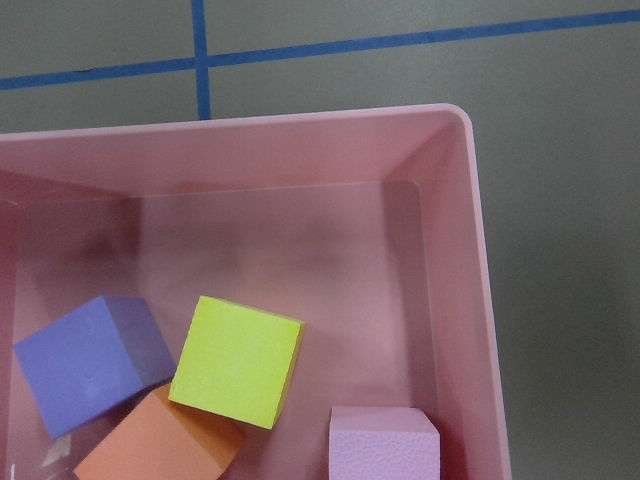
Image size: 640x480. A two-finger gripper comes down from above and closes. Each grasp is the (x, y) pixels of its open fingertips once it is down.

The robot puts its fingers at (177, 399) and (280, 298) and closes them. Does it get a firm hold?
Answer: No

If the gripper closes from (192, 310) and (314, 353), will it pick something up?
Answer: Yes

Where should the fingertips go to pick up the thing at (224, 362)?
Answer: [[182, 339], [309, 375]]

